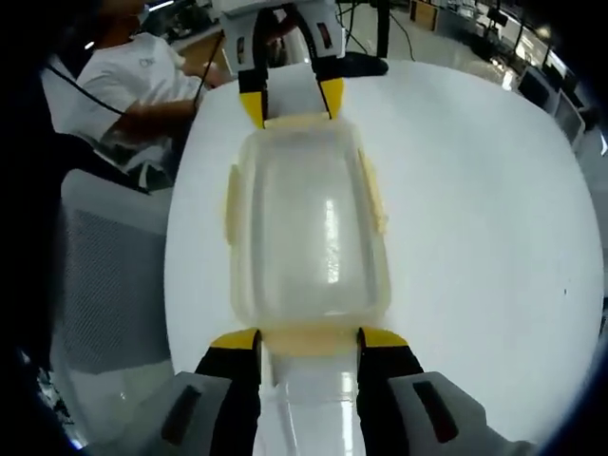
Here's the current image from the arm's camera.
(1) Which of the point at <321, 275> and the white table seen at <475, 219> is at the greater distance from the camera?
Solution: The white table seen at <475, 219>
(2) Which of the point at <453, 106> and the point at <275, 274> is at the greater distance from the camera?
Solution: The point at <453, 106>
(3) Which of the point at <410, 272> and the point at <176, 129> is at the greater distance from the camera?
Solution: The point at <176, 129>
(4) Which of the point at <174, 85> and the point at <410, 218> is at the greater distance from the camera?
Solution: The point at <174, 85>
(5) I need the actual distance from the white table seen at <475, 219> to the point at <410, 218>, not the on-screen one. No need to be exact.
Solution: 3 inches
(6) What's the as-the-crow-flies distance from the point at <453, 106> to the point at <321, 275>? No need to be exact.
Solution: 13 inches
